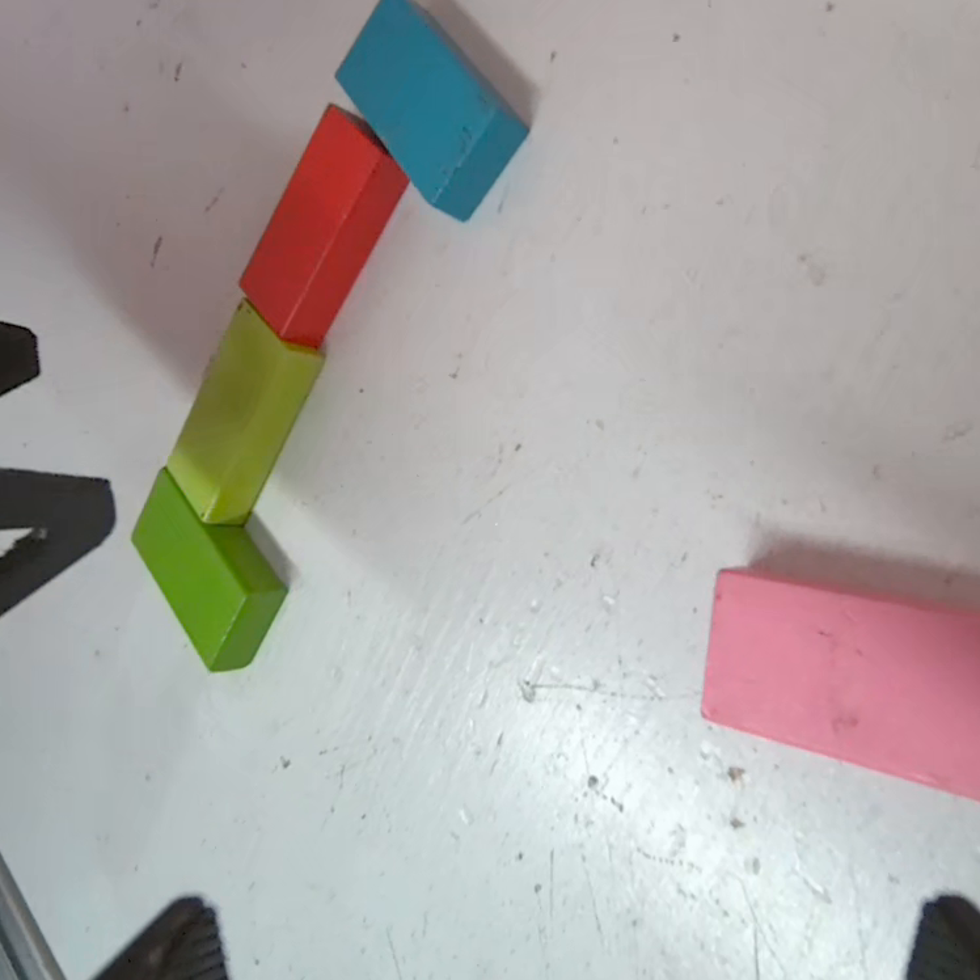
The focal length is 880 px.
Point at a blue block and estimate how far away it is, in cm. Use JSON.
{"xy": [448, 126], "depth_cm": 22.9}
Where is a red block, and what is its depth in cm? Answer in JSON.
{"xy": [343, 191], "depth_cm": 25.2}
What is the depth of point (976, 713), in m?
0.15
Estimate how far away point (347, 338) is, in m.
0.27
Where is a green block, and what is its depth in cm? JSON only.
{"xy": [220, 590], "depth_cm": 26.8}
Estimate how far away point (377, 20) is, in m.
0.25
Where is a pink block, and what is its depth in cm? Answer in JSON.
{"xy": [902, 688], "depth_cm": 15.7}
